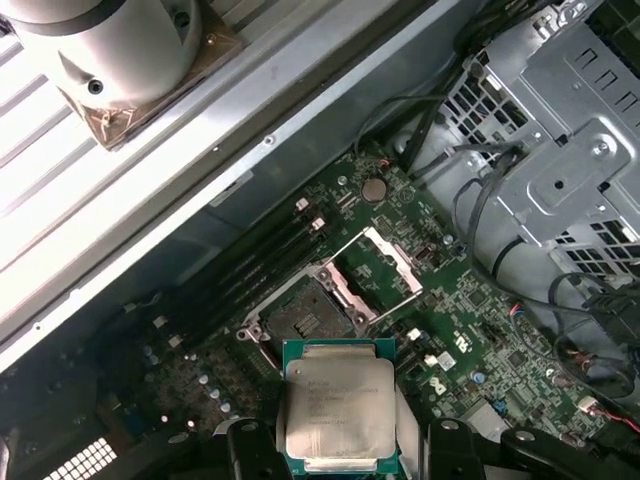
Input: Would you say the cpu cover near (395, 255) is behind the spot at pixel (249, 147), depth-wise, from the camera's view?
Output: Yes.
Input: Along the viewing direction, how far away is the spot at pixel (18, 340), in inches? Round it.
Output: About 7 inches.
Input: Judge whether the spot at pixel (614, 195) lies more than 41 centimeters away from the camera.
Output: No.
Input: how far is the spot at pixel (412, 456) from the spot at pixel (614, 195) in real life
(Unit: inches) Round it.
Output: About 9 inches.
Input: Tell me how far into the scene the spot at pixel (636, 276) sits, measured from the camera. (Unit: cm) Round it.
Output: About 28 centimeters.
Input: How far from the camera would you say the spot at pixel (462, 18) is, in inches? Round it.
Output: About 10 inches.
